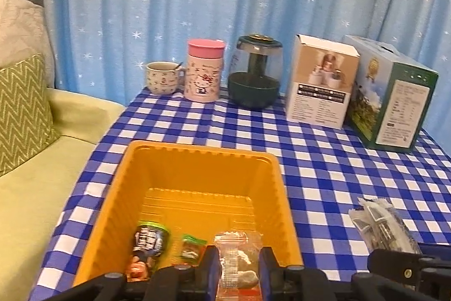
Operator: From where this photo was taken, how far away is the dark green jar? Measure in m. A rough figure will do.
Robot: approx. 0.72 meters
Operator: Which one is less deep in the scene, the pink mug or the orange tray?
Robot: the orange tray
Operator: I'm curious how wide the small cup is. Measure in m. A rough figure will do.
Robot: approx. 0.08 meters
